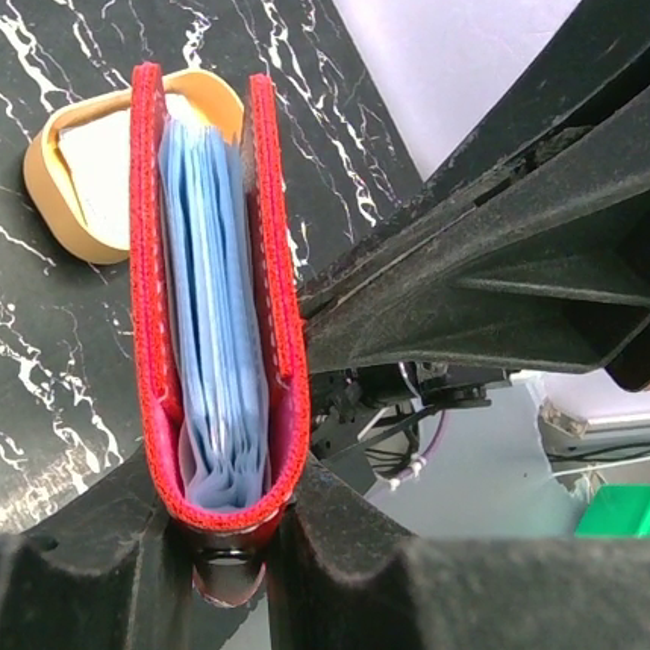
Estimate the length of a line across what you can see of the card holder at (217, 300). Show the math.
Real size ≈ 2.2 cm
Opposite edges: (132, 312), (295, 301)
Size in the image = √((295 - 132)² + (312 - 301)²) = 163 px
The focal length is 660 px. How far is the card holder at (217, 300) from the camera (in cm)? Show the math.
Distance = focal length · real size / size in the image = 660 · 2.2 / 163 = 8.9 cm
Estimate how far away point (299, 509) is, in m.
0.086
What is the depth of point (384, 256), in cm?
13.0
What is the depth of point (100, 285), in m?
0.453
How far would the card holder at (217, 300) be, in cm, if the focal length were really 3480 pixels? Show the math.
Distance = focal length · real size / size in the image = 3480 · 2.2 / 163 = 47.0 cm
